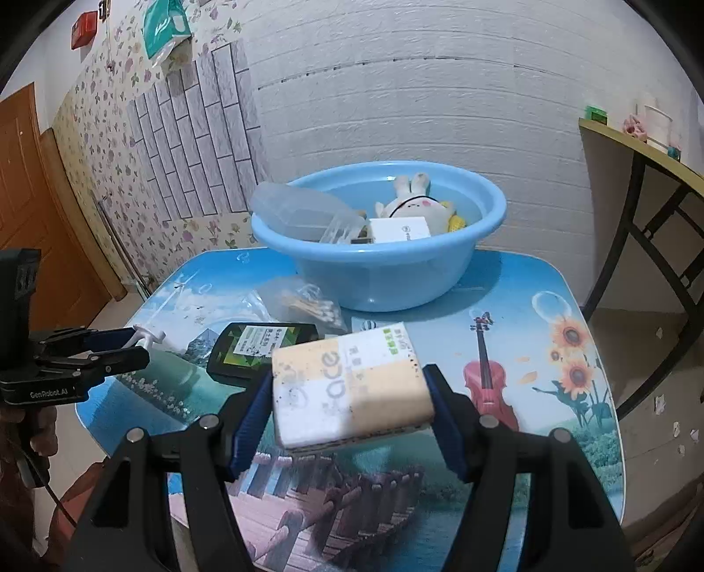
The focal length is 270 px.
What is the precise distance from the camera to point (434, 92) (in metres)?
0.490

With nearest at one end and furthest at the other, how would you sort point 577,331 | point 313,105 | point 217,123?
point 577,331, point 313,105, point 217,123

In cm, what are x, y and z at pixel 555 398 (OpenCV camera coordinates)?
(15.9, 7.9, 15.3)

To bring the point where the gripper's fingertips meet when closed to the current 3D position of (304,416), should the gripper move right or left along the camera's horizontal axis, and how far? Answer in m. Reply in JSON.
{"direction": "left", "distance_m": 0.018}

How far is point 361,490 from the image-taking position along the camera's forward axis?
0.443 ft

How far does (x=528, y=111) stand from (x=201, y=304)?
80.0 cm

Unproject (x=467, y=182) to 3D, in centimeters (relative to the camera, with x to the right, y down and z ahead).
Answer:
(13.8, -13.4, 27.6)

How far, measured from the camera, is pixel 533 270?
27.2 cm

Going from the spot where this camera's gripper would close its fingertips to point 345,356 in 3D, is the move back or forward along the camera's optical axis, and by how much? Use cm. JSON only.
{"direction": "back", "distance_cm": 2.0}

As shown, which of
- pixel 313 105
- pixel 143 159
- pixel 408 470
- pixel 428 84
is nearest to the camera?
pixel 408 470

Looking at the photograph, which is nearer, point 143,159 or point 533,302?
point 533,302

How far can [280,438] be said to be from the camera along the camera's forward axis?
0.090 metres

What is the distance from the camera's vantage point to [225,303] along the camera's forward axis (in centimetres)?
30.6

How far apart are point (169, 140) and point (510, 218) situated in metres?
1.177

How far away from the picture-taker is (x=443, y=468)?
0.138 metres

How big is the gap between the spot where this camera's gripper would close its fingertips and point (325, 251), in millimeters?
78

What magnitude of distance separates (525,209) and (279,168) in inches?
28.89

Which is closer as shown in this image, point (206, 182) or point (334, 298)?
point (334, 298)

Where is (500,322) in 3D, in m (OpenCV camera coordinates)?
(0.140, 0.024, 0.223)

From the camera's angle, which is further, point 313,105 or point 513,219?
point 513,219

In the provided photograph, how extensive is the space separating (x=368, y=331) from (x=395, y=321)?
0.433 feet

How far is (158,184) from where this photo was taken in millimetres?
849

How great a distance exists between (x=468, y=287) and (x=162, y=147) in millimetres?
1110

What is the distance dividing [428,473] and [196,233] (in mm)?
1165

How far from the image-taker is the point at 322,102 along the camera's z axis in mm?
570

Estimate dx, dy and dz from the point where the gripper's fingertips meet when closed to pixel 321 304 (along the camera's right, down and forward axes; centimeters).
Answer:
(-2.4, -3.0, 9.1)

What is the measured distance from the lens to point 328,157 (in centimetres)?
68.0
